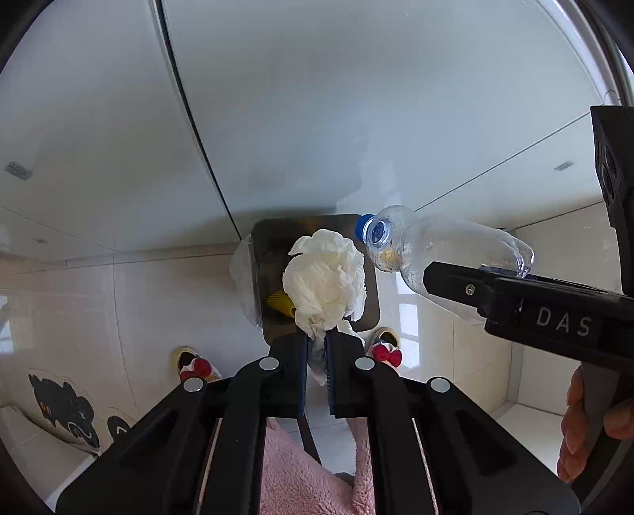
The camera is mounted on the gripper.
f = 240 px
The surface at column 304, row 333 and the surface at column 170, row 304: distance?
Straight line: 25.9 inches.
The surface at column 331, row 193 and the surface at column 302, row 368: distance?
Straight line: 12.2 inches.
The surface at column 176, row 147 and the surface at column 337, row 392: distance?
Straight line: 8.8 inches.
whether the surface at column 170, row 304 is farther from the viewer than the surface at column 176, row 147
Yes
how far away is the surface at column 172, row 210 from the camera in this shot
Somewhere near 12.9 inches.
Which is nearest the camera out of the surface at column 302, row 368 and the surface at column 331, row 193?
That would be the surface at column 302, row 368.
